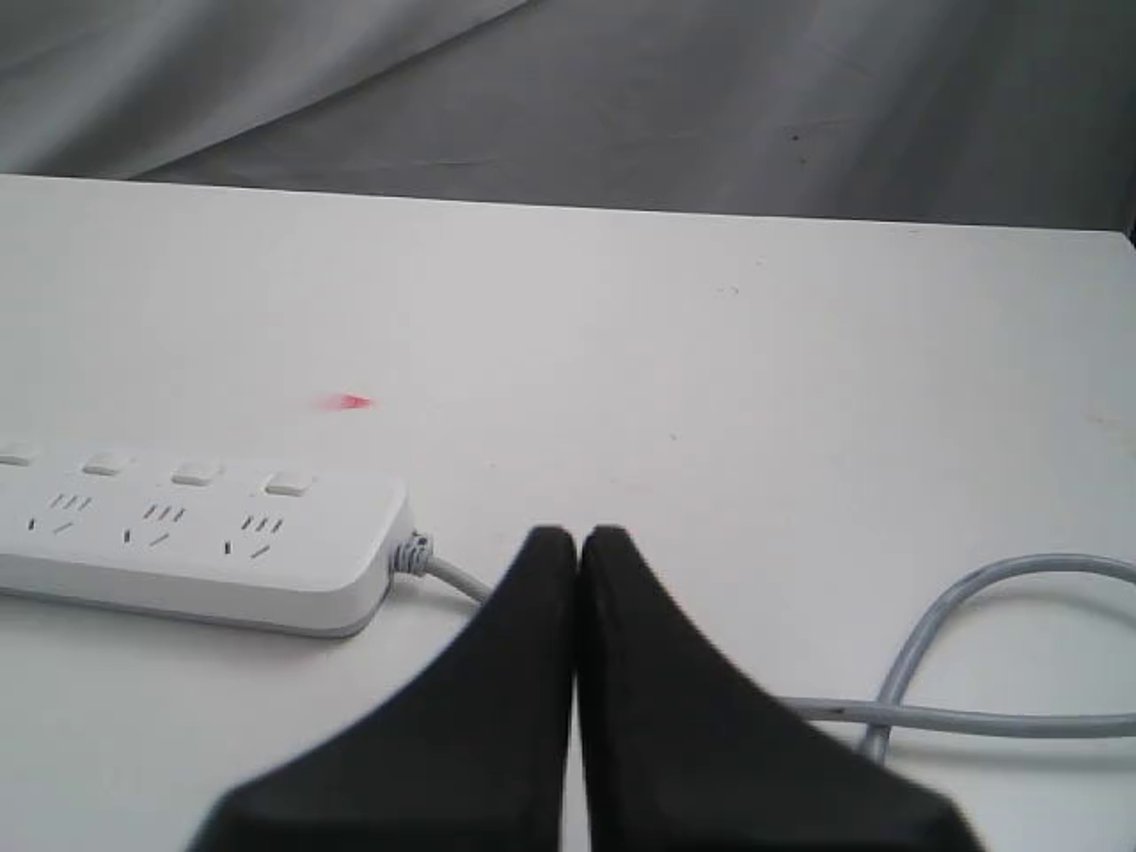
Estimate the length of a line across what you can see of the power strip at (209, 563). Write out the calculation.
Actual size ≈ 6.7 cm
Opposite edges: (204, 619), (221, 462)
Size in the image = √((221 - 204)² + (619 - 462)²) = 158 px
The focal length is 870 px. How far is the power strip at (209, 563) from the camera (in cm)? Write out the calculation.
Depth = focal length × actual size / size in the image = 870 × 6.7 / 158 = 36.9 cm
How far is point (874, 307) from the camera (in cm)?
55.5
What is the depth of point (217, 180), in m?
1.277
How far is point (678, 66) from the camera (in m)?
1.139
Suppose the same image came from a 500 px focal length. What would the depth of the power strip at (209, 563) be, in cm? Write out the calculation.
Depth = focal length × actual size / size in the image = 500 × 6.7 / 158 = 21.2 cm
